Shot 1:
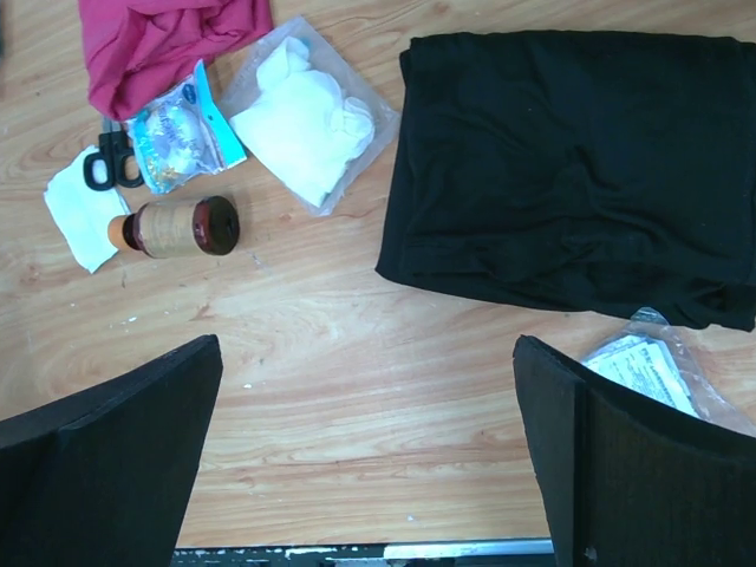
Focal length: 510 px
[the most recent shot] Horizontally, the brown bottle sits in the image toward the left.
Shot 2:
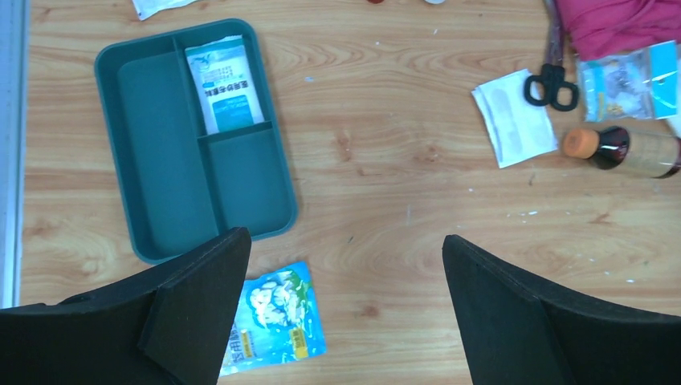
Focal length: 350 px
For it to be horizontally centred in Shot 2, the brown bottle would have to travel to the left.
